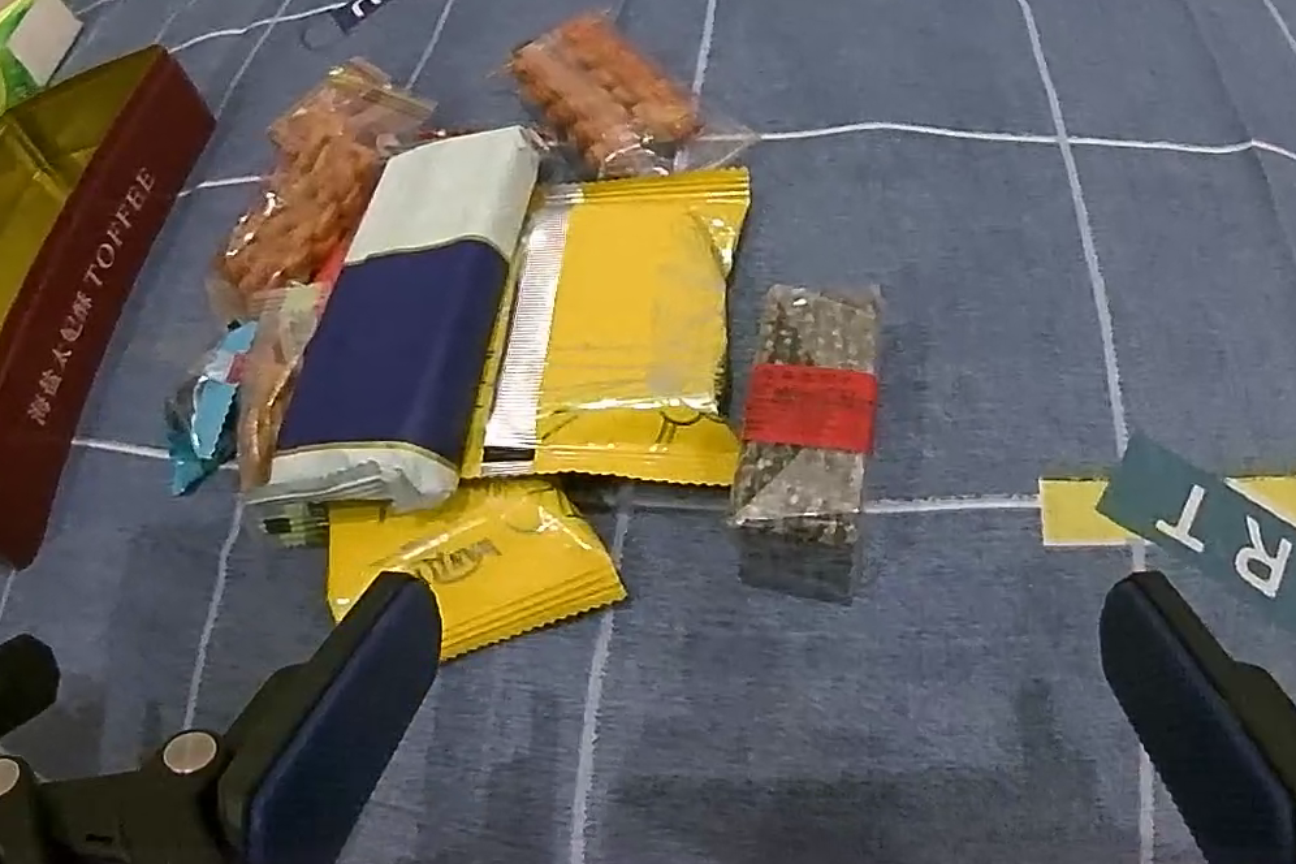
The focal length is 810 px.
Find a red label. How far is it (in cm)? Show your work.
Location: (806, 406)
Edge pixels: (745, 399), (874, 414)
Span in pixels = √((874 − 745)² + (414 − 399)²) = 130 px
Physical span ≈ 2.7 cm
Depth = focal length × physical span ÷ span in pixels = 810 × 2.7 ÷ 130 = 16.8 cm
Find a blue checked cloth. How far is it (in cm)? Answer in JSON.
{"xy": [1188, 147], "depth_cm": 24.1}
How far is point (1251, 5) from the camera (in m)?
0.28
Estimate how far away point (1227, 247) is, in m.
0.22
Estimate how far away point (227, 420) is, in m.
0.19
